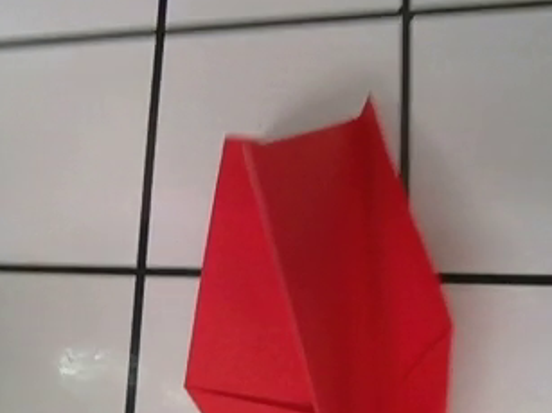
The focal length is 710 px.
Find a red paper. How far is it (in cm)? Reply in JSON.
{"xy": [322, 333], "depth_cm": 21.6}
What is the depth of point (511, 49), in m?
0.254
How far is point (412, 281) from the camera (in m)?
0.236
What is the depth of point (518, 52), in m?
0.253
